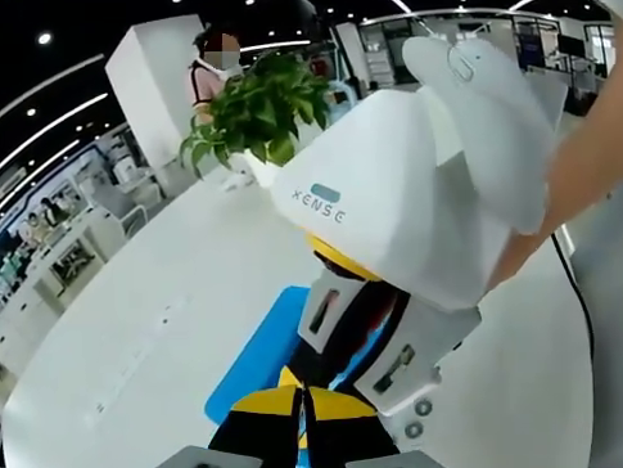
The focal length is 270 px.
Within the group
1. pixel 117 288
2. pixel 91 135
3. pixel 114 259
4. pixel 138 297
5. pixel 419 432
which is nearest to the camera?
pixel 419 432

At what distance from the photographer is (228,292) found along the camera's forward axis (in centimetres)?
41.9

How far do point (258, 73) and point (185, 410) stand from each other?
26.51 inches

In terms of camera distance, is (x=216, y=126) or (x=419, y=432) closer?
(x=419, y=432)

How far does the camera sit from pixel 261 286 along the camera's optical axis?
0.408 m

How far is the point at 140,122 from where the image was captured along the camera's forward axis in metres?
2.628

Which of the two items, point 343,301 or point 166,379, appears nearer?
point 343,301

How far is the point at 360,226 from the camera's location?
62mm

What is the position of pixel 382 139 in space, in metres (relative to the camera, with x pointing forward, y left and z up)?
(0.063, -0.018, 0.024)

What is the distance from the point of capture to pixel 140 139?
2.802m

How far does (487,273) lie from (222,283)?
17.20 inches

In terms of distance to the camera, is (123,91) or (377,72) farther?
(377,72)

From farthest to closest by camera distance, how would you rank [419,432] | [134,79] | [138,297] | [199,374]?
1. [134,79]
2. [138,297]
3. [199,374]
4. [419,432]

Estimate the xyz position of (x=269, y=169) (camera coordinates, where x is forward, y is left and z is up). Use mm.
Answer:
(689, 110, 171)

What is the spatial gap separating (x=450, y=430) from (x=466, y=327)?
0.160m

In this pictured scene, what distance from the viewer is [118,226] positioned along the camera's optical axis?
190.3cm

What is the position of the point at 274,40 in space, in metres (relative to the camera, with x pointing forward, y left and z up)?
(4.259, 0.685, 3.792)

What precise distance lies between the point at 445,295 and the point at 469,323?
0.148 feet

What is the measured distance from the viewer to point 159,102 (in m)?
2.357

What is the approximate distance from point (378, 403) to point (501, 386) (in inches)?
6.71

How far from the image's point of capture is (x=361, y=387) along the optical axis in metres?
0.116

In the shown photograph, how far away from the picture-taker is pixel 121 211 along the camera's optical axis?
1.851m

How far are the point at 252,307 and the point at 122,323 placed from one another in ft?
1.061
